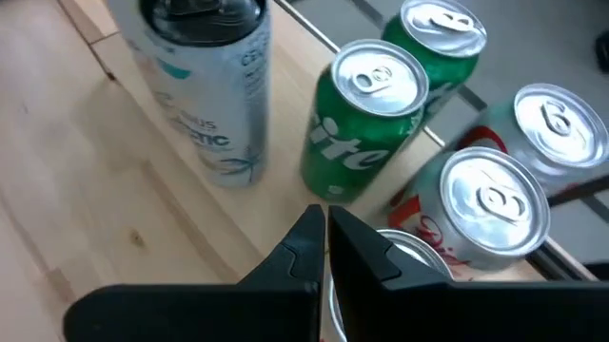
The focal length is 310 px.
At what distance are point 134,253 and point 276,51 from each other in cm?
24.3

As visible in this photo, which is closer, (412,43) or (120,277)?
(412,43)

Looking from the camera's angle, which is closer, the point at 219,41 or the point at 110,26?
the point at 219,41

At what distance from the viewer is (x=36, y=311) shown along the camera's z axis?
9.76 inches

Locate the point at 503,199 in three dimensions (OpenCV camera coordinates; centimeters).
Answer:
(9.5, 1.4, 14.5)

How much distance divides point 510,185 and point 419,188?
0.04 metres

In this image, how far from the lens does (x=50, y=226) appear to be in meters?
0.28

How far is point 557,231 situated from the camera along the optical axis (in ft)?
4.05

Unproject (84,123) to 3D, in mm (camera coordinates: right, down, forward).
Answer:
(-230, -48, 322)

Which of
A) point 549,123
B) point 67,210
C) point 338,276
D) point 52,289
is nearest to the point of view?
point 338,276

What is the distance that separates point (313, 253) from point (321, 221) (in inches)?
0.75

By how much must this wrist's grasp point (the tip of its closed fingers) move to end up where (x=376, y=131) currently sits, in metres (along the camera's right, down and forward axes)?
(0.028, -0.038, 0.056)

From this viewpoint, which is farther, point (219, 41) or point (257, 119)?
point (257, 119)

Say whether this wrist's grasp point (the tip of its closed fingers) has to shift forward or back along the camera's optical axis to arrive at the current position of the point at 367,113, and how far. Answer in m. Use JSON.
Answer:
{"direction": "forward", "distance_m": 0.049}

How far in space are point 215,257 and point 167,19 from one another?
0.21 m

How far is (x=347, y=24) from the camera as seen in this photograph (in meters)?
1.62

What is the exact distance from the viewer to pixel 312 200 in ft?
0.86

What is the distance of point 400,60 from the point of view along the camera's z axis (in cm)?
17.5

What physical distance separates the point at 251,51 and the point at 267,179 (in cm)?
14.6

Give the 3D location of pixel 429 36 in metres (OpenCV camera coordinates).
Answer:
(0.076, -0.079, 0.184)

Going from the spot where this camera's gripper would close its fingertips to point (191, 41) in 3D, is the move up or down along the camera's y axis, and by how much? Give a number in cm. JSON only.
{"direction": "up", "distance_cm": 6.9}

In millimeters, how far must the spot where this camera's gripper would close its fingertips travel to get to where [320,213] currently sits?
14

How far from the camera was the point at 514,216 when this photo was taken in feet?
0.47

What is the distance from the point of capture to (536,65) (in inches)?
63.55

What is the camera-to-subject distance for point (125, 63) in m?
0.30

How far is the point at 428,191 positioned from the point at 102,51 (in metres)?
0.33

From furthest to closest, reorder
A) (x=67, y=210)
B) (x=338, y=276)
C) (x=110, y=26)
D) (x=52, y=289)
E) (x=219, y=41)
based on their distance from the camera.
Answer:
(x=110, y=26) > (x=67, y=210) > (x=52, y=289) > (x=219, y=41) > (x=338, y=276)
